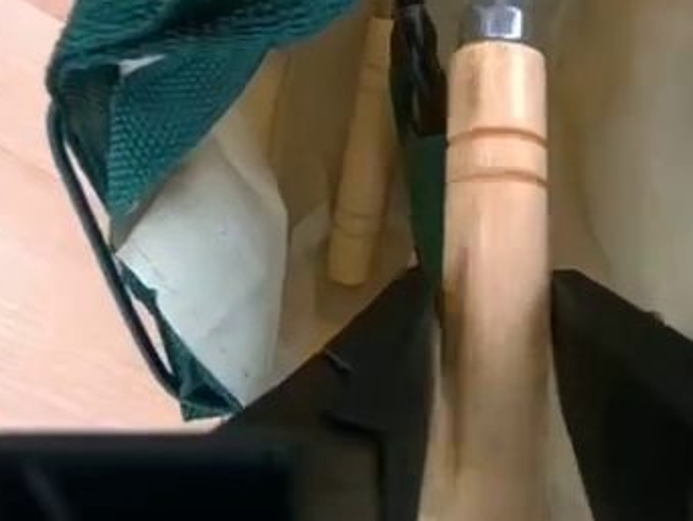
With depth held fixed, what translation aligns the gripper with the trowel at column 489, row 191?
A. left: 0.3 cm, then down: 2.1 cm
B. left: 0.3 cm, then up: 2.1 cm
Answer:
B.
